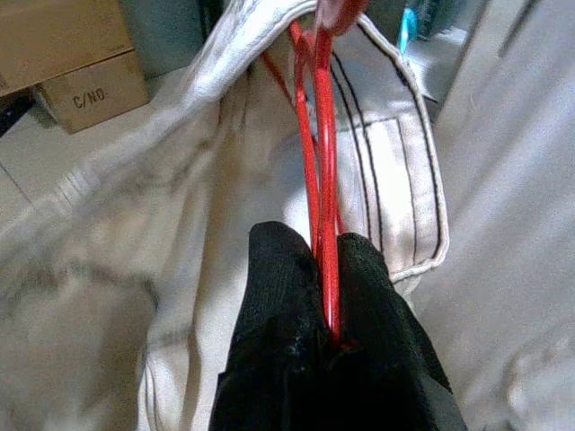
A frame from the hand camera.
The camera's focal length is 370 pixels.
camera-to-point at (535, 400) distance	45 centimeters
range to the point at (387, 330)	6 centimeters
the point at (544, 184) distance to camera	39 centimeters
the point at (482, 173) depth value	48 centimeters
the point at (399, 246) distance from lens	14 centimeters
depth at the point at (528, 375)	44 centimeters
